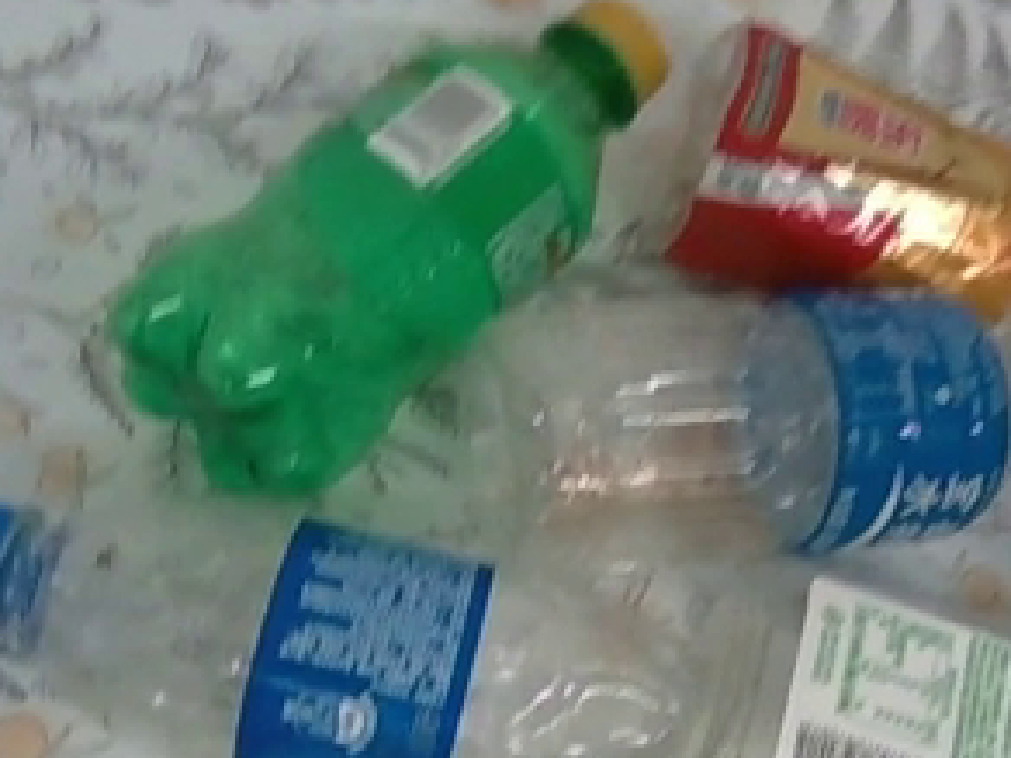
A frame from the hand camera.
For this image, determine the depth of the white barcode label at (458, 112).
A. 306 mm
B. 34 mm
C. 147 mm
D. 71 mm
A
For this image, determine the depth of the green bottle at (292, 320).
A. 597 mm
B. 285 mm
B
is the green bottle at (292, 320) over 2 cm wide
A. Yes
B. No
A
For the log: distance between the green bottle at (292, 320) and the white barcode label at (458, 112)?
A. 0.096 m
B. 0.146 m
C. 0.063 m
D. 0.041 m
C
